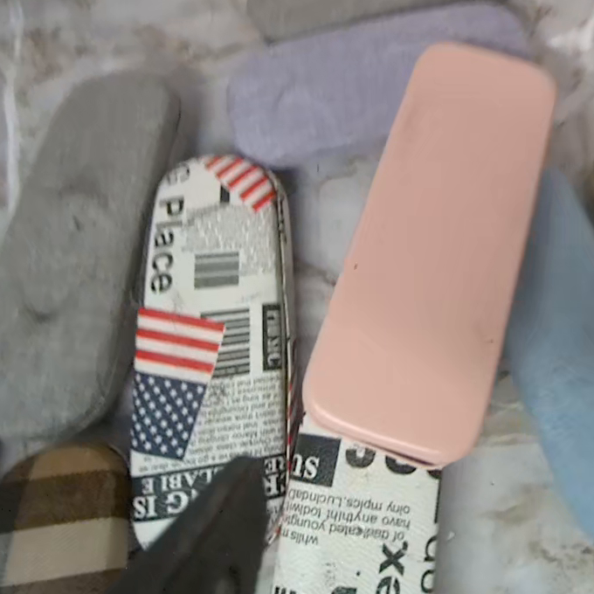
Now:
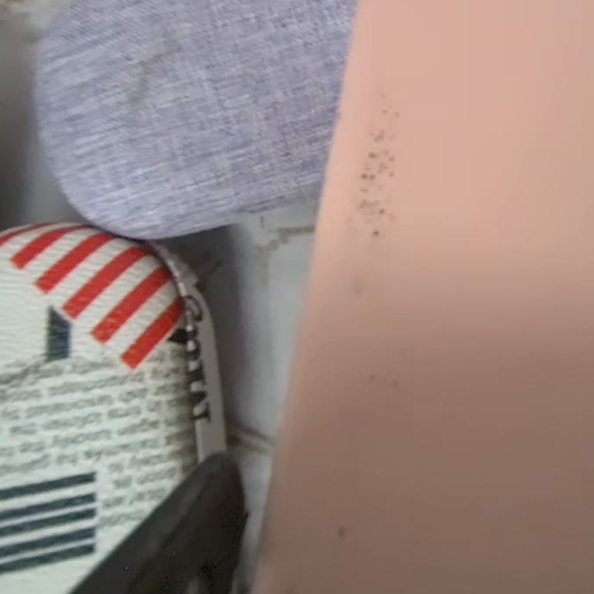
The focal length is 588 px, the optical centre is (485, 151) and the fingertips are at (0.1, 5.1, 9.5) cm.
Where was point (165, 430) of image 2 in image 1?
[268, 238]
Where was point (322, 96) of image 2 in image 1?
[356, 106]
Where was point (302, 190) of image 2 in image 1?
[346, 145]
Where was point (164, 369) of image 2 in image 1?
[268, 213]
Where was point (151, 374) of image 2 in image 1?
[263, 214]
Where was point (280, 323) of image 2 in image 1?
[324, 216]
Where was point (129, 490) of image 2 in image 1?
[253, 260]
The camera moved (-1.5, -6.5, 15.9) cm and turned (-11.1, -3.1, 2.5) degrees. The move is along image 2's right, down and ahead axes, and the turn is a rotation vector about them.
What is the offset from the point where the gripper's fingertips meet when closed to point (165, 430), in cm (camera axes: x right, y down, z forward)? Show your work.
In image 1: (268, 238)
Lens distortion: small
With the camera's turn undone = (268, 238) rotated by (11.1, 3.1, -2.5) degrees = (307, 131)
Disparity in y = 131 - 430 = -299 px
Pixels from centre = 131 - 151 = -20 px
Depth = (focal length · move down - pixels from centre · move ahead) / disparity = (588 · (-6.5) - (-20) · 15.9) / (-299) = (-3822 - (-318)) / (-299) = -3504 / (-299) = 11.7 cm
Right of the camera ≈ -6.4 cm
Down from the camera ≈ 5.2 cm
From the fingertips = (right, down, depth) - fingertips = (-6.4, 5.2, 11.7) - (0.1, 5.1, 9.5) = (-6.5, 0.1, 2.2) cm
Between the fingers? no
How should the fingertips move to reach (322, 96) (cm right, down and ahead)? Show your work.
In image 1: (356, 106)
Lens distortion: small
With the camera's turn undone = (356, 106) rotated by (11.1, 3.1, -2.5) degrees = (381, -5)
Disparity in y = -5 - 96 = -101 px
Pixels from centre = -5 - 151 = -156 px
Depth = (focal length · move down - pixels from centre · move ahead) / disparity = (588 · (-6.5) - (-156) · 15.9) / (-101) = (-3822 - (-2480.4)) / (-101) = -1341.6 / (-101) = 13.3 cm
Right of the camera = (x - centre x) · depth / focal length = (322 - 485) · 13.3 / 588 = -3.7 cm
Down from the camera = (y - centre y) · depth / focal length = (96 - 151) · 13.3 / 588 = -1.2 cm
From the fingertips = (right, down, depth) - fingertips = (-3.7, -1.2, 13.3) - (0.1, 5.1, 9.5) = (-3.8, -6.3, 3.8) cm
Between the fingers? no
